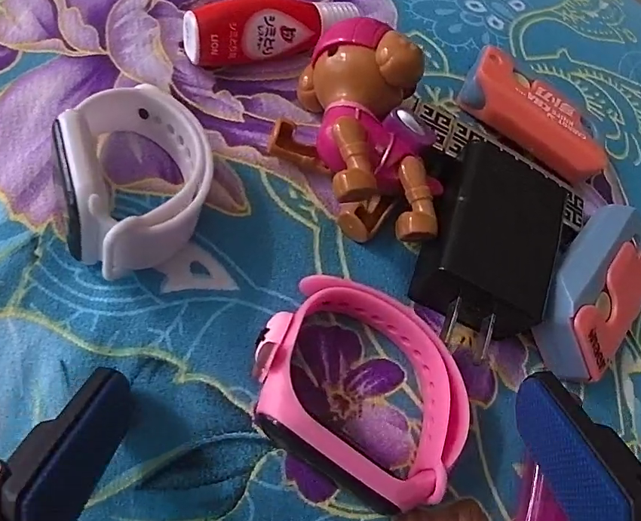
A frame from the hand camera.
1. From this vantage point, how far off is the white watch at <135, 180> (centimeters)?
about 14 cm
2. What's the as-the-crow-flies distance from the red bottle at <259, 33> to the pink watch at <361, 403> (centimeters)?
about 13 cm
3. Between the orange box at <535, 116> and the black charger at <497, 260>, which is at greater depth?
the orange box
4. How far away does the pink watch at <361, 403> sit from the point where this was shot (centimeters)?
about 13 cm
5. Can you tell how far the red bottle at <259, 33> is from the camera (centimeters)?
about 16 cm
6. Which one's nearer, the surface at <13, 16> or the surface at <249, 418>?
the surface at <249, 418>
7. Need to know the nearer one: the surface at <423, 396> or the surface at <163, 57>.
the surface at <423, 396>
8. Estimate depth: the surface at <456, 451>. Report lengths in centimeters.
about 11 cm
